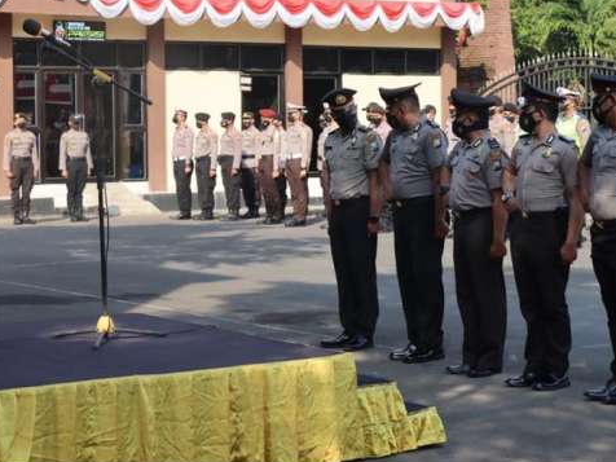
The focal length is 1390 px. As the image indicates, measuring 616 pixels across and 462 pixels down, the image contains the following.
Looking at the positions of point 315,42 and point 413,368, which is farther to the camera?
point 315,42

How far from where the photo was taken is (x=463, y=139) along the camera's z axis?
896cm

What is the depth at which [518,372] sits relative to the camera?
9012mm

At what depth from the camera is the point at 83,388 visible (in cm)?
609

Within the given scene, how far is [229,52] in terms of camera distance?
1064 inches

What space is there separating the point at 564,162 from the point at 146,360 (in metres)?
3.09

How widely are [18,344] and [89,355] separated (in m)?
0.55

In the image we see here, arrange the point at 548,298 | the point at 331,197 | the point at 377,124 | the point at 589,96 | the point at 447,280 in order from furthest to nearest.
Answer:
1. the point at 589,96
2. the point at 377,124
3. the point at 447,280
4. the point at 331,197
5. the point at 548,298

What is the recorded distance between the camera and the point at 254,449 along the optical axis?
6.45m

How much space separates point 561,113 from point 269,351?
1159 cm

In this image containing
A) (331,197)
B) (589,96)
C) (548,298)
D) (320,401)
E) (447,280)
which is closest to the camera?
(320,401)

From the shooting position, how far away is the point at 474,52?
33923mm

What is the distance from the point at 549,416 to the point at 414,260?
1990 mm

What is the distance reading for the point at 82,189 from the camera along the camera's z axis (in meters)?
22.9

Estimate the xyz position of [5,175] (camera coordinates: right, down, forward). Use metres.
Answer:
(-4.87, -0.90, 22.55)

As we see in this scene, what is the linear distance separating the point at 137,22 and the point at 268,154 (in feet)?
15.8

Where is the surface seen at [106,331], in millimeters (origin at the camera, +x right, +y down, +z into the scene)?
(-1073, 537, 7483)

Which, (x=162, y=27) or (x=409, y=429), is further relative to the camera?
(x=162, y=27)

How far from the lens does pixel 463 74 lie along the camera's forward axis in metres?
33.6

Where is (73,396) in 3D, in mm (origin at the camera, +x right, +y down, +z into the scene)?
(-1013, 714, 6071)

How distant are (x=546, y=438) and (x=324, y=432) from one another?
1.33m

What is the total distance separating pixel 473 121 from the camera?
29.0 feet

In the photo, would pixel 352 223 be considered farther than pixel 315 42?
No
